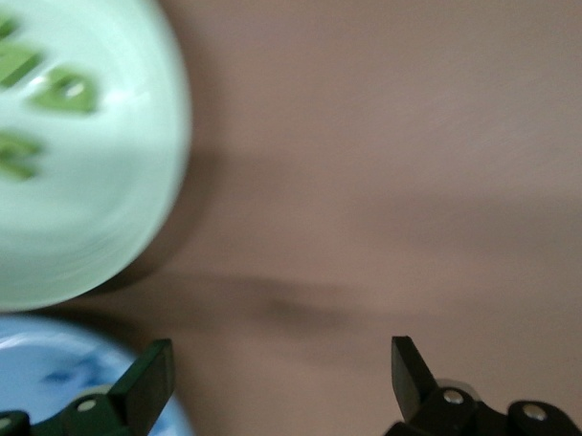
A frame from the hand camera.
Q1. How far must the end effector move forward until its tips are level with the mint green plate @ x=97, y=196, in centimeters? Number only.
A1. 6

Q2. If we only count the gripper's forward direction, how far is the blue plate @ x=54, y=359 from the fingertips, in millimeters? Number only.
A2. 65

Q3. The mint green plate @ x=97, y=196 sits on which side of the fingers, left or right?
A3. left

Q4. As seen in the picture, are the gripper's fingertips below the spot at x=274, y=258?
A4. yes

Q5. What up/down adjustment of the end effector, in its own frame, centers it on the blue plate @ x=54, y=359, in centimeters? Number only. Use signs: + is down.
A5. 4

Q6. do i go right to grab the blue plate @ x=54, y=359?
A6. no

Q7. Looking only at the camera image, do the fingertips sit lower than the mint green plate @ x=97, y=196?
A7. yes

